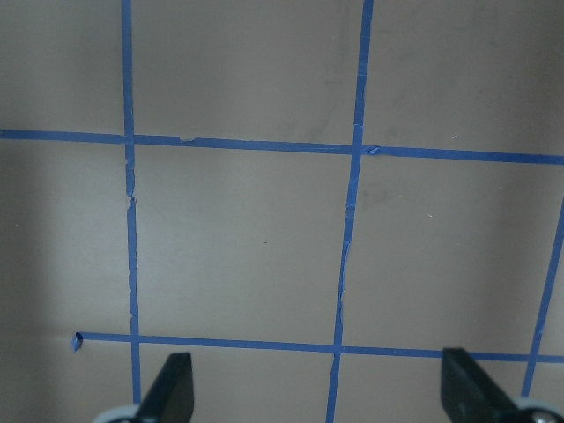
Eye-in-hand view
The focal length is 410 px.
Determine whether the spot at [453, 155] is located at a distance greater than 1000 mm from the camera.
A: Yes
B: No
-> B
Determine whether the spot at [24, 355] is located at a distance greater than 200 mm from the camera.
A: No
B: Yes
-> B
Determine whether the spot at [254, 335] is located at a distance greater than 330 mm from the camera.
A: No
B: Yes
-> B
